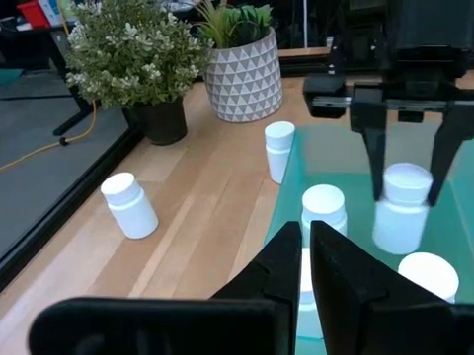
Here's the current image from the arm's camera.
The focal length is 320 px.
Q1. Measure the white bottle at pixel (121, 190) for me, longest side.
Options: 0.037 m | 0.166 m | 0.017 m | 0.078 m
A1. 0.078 m

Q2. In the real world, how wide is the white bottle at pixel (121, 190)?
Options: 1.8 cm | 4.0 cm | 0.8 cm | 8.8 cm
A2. 4.0 cm

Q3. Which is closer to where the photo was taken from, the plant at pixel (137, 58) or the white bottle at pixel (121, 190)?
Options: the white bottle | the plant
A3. the white bottle

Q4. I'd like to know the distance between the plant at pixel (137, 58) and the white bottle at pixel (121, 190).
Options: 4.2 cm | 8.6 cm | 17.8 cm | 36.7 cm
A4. 17.8 cm

